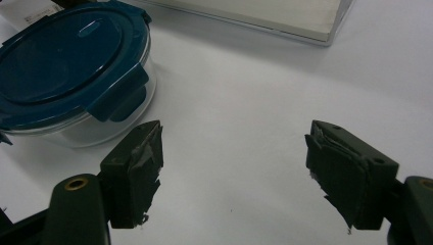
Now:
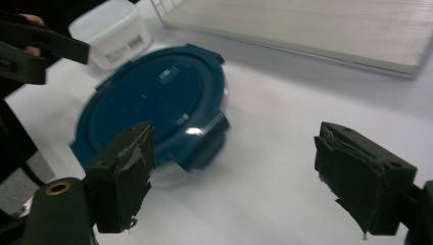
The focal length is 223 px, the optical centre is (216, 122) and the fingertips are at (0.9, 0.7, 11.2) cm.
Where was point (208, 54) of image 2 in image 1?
[132, 10]
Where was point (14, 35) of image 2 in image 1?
out of view
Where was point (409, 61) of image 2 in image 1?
[324, 30]
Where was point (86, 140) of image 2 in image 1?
out of view
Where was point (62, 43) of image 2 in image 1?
out of view
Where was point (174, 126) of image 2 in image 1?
[88, 78]
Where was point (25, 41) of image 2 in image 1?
out of view
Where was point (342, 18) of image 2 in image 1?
out of view
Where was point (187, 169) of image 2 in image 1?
[100, 119]
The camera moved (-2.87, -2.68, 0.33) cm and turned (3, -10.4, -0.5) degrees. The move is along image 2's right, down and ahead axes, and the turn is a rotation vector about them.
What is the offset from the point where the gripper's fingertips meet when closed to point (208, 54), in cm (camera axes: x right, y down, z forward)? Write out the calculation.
In image 1: (132, 10)
Lens distortion: small
Corrected for the turn = (132, 10) rotated by (-3, 10.4, 0.5) degrees = (178, 29)
Shift in x = 178 - 208 = -30 px
Pixels from centre = 178 - 216 = -38 px
Depth = (focal length * move right - pixels from centre * move ahead) / shift = (223 * (-2.87) - (-38) * 0.33) / (-30) = (-640.01 - (-12.54)) / (-30) = -627.47 / (-30) = 20.9 cm
Right of the camera = (x - centre x) * depth / focal length = (208 - 216) * 20.9 / 223 = -0.7 cm
Down from the camera = (y - centre y) * depth / focal length = (54 - 122) * 20.9 / 223 = -6.4 cm
Offset = (right, down, depth) - fingertips = (-0.7, -6.4, 20.9) - (0.9, 0.7, 11.2) = (-1.6, -7.1, 9.7) cm
If I closed now, would that point be between the fingertips? no
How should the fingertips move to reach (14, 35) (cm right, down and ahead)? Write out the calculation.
In image 1: out of view, so can't triangulate
Depth by eye: about 22.3 cm
Right of the camera = (x - centre x) * depth / focal length = (14 - 216) * 22.3 / 223 = -20.2 cm
Down from the camera = (y - centre y) * depth / focal length = (35 - 122) * 22.3 / 223 = -8.7 cm
Offset = (right, down, depth) - fingertips = (-20.2, -8.7, 22.3) - (0.9, 0.7, 11.2) = (-21.1, -9.4, 11.1) cm
If I closed now, would that point be between the fingertips? no
